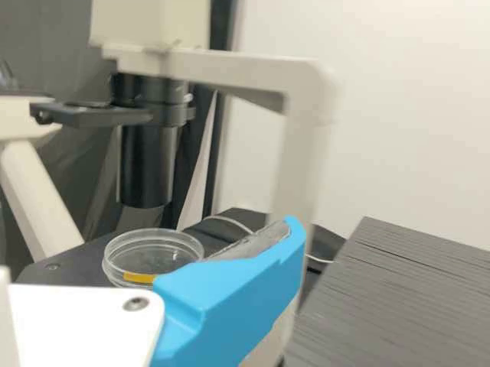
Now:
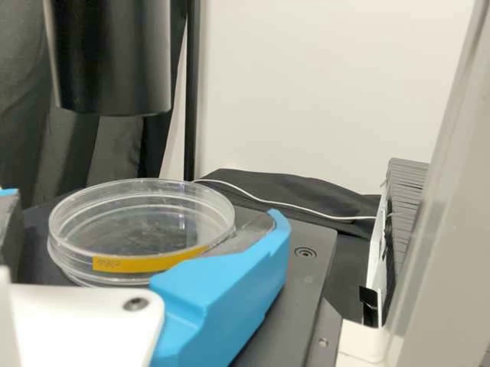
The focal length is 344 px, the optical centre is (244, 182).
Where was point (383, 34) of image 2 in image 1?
[349, 174]
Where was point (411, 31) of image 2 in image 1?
[370, 174]
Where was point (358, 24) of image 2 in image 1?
[331, 165]
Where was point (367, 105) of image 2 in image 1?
[342, 225]
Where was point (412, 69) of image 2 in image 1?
[373, 201]
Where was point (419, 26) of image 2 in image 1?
[375, 170]
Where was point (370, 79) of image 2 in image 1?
[342, 205]
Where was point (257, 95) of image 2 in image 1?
[258, 209]
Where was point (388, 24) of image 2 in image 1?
[353, 167]
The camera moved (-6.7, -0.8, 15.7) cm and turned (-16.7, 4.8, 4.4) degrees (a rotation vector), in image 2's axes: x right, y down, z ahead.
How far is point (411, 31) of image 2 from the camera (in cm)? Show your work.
Same point in image 1: (370, 174)
Lens distortion: small
Without the rotation = (370, 174) rotated by (16.7, -4.8, -4.4) degrees = (339, 63)
Parallax in x = 339 - 411 = -72 px
Pixels from centre = 339 - 244 = 95 px
Depth = (focal length * move right - pixels from centre * move ahead) / parallax = (344 * (-6.7) - 95 * 15.7) / (-72) = (-2304.8 - 1491.5) / (-72) = -3796.3 / (-72) = 52.7 cm
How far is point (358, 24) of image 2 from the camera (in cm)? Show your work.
Same point in image 1: (331, 165)
Lens distortion: small
Without the rotation = (331, 165) rotated by (16.7, -4.8, -4.4) degrees = (300, 55)
Parallax in x = 300 - 358 = -58 px
Pixels from centre = 300 - 244 = 56 px
Depth = (focal length * move right - pixels from centre * move ahead) / parallax = (344 * (-6.7) - 56 * 15.7) / (-58) = (-2304.8 - 879.2) / (-58) = -3184 / (-58) = 54.9 cm
